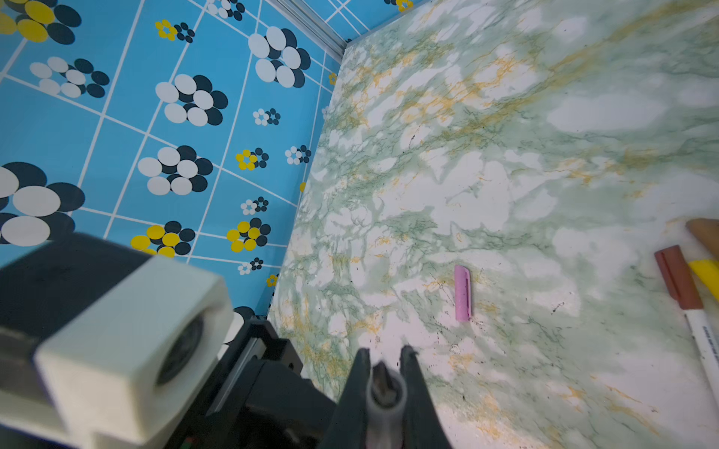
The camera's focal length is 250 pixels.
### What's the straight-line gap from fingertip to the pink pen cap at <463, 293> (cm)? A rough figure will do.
~21 cm.

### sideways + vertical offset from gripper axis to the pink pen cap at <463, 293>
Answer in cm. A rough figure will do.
Right by 9 cm and down by 11 cm.

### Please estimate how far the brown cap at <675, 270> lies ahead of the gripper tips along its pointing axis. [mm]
~78 mm.

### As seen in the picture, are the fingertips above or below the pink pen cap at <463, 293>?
Below.

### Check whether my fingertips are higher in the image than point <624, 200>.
No.

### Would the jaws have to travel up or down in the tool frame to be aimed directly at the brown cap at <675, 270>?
Down.

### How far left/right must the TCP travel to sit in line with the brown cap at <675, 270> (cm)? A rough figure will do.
Right by 21 cm.

